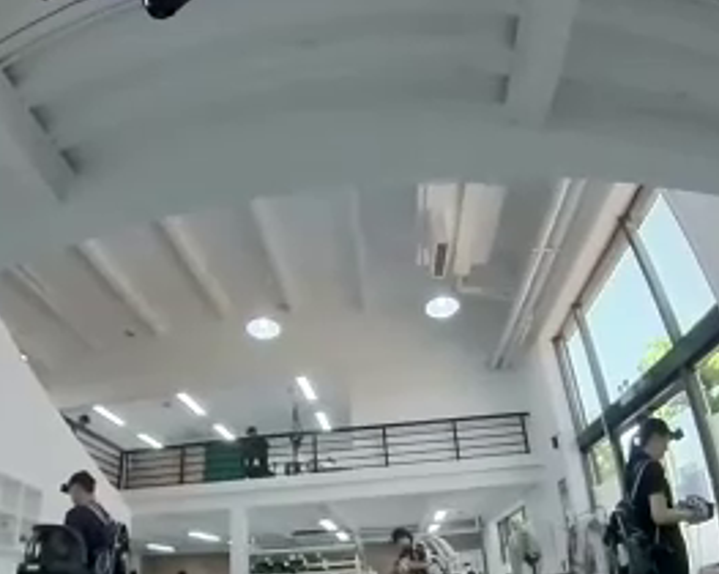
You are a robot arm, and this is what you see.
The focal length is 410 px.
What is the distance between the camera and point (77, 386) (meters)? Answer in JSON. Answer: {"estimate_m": 6.89}
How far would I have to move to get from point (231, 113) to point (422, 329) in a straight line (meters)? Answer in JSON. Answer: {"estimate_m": 5.71}
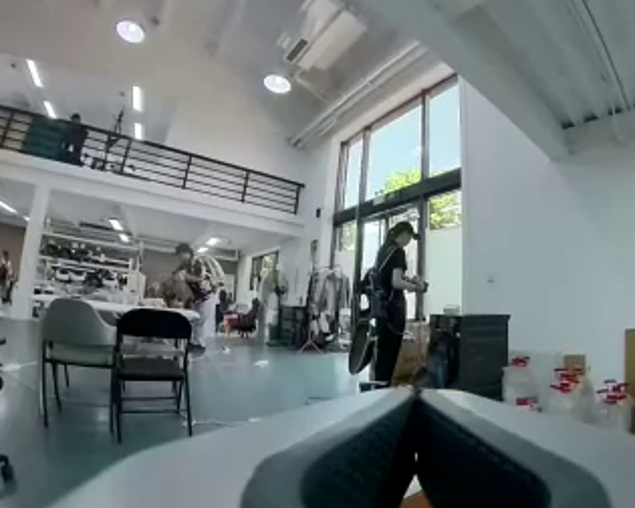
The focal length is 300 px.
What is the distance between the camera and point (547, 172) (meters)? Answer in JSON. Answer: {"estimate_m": 2.32}
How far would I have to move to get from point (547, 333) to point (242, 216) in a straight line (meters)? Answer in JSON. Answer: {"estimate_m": 5.70}
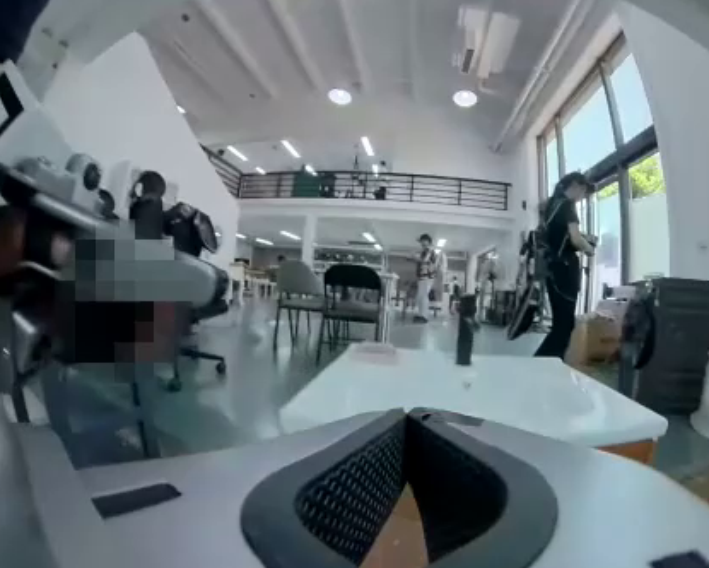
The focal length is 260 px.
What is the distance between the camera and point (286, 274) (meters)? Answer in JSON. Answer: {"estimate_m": 2.11}
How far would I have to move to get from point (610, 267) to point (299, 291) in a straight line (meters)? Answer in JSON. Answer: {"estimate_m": 3.81}
